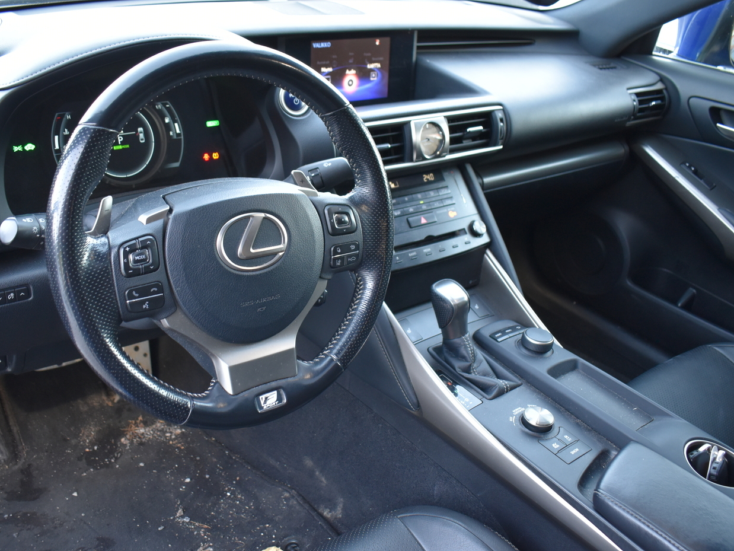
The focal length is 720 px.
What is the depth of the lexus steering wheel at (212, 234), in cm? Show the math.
Opposite edges: (219, 40), (219, 428)
Real span ~ 38.8 cm
Apparent span = 428 - 40 = 388 px
Depth = focal length * real span / apparent span = 720 * 38.8 / 388 = 72.0 cm
